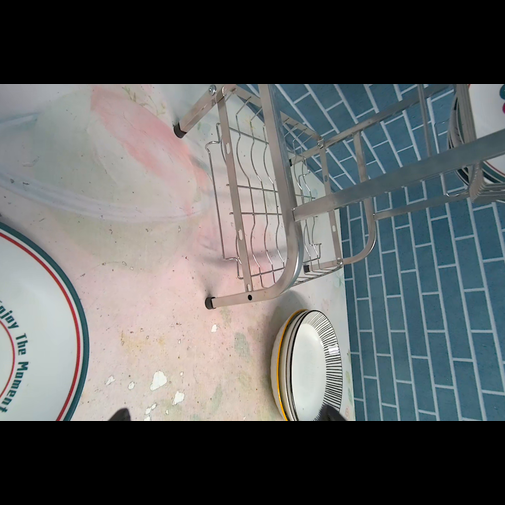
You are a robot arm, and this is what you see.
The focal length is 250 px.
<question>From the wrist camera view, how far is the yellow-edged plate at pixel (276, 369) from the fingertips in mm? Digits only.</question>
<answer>308</answer>
